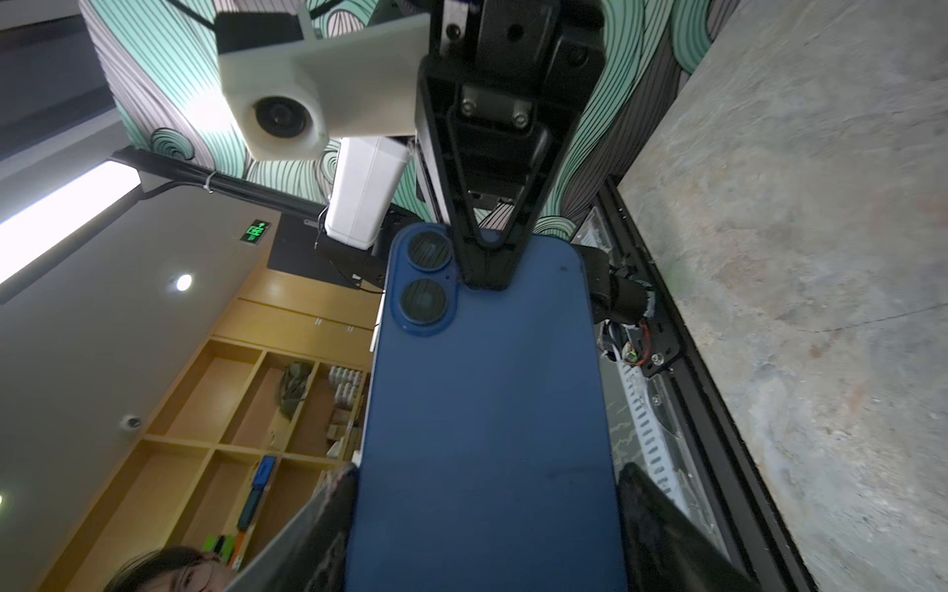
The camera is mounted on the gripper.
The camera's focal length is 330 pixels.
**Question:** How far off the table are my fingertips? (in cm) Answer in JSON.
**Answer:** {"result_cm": 31.6}

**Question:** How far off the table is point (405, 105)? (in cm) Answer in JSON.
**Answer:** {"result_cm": 37.0}

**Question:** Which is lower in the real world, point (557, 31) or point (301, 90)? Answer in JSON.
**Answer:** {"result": "point (557, 31)"}

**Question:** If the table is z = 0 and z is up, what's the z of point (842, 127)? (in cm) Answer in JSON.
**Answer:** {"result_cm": 0.0}

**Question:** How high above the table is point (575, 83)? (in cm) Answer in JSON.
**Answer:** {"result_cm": 31.0}

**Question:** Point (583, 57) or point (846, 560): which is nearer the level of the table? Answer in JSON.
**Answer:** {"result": "point (846, 560)"}

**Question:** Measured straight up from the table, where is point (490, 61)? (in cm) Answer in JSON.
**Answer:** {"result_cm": 34.1}

